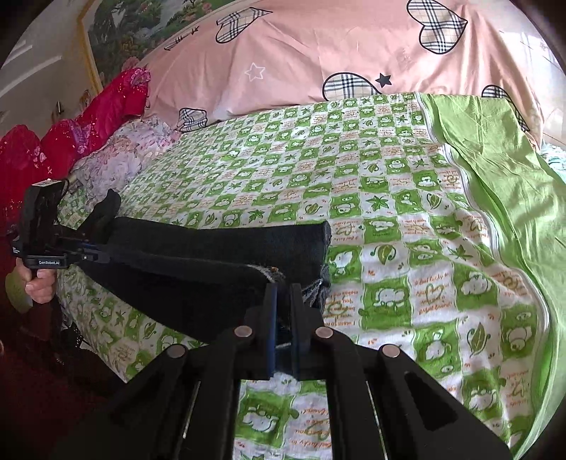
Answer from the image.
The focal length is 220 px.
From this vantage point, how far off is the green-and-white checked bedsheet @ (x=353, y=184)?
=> ~291mm
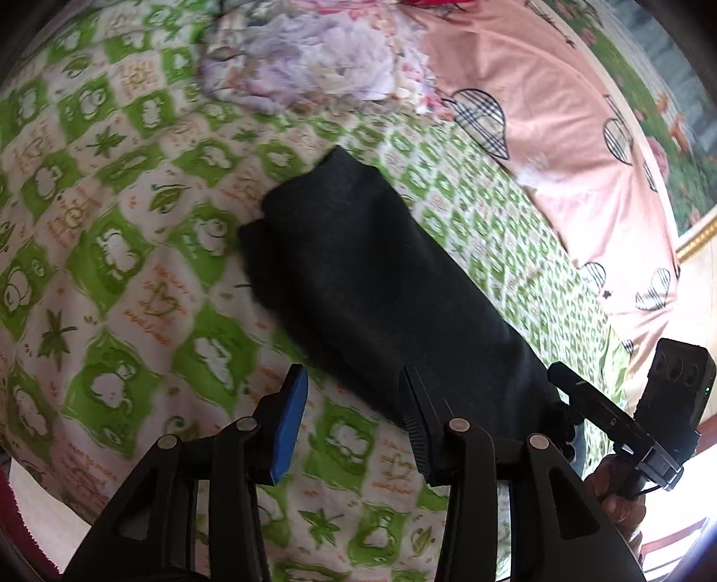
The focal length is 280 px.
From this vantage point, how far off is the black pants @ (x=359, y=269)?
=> ~162mm
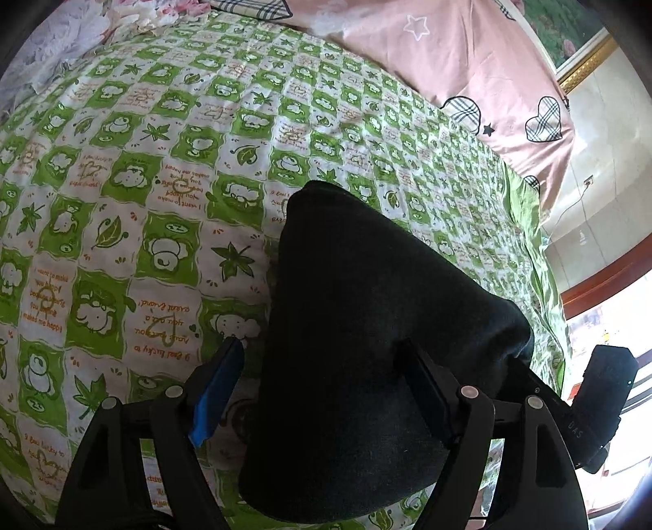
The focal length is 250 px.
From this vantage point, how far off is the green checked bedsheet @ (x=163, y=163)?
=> ~143mm
